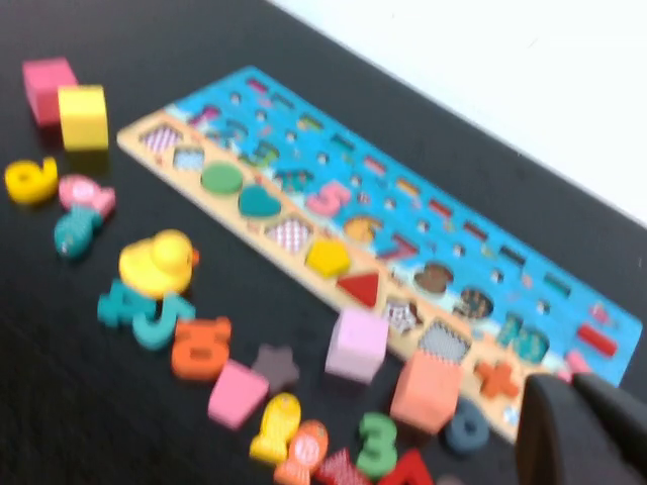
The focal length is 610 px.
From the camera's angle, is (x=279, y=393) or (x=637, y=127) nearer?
(x=279, y=393)

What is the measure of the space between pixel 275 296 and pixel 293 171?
5.12 inches

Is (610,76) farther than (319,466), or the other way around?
(610,76)

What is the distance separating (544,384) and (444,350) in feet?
1.113

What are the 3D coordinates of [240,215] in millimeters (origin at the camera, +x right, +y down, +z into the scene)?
(-59, -27, 478)

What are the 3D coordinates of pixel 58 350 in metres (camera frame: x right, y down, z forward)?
(-0.159, 0.062, 0.381)

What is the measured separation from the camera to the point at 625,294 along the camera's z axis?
517mm

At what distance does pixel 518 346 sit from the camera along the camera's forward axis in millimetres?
452

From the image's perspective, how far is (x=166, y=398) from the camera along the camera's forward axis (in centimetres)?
37.6

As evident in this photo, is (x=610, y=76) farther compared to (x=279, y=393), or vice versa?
(x=610, y=76)

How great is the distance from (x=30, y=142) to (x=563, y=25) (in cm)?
45.9

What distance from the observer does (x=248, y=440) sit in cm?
37.1

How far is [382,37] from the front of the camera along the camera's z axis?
657 millimetres

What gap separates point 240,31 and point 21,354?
0.403 metres

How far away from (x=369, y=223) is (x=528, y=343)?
15.2cm

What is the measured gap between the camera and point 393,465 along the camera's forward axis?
0.367 metres

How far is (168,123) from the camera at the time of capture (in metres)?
0.525

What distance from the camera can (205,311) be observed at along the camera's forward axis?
1.373 feet

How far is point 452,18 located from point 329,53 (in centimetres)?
12.8

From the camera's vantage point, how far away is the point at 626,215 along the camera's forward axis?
22.81 inches

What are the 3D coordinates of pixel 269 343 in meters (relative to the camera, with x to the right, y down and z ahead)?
(-0.031, 0.064, 0.414)
